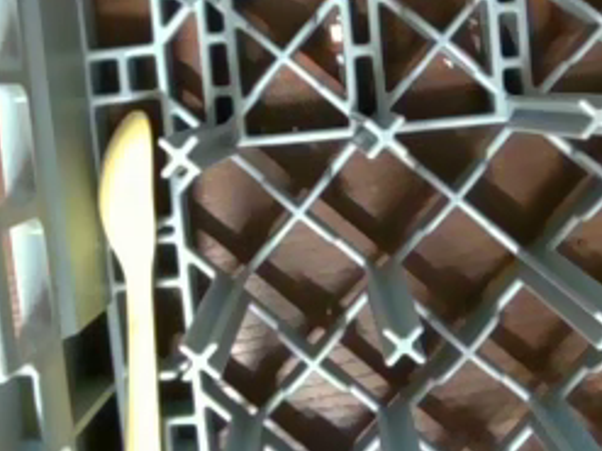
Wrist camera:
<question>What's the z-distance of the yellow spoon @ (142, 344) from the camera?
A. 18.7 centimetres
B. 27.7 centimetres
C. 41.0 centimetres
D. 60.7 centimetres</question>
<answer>B. 27.7 centimetres</answer>
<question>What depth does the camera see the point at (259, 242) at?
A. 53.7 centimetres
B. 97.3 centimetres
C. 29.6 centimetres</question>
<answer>C. 29.6 centimetres</answer>
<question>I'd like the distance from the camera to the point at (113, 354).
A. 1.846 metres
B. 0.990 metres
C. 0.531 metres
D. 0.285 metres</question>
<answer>D. 0.285 metres</answer>
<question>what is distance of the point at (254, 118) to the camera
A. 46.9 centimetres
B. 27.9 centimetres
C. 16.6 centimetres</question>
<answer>B. 27.9 centimetres</answer>
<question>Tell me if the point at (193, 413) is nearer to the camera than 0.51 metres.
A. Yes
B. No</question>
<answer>A. Yes</answer>
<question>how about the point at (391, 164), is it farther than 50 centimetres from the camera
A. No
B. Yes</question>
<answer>A. No</answer>
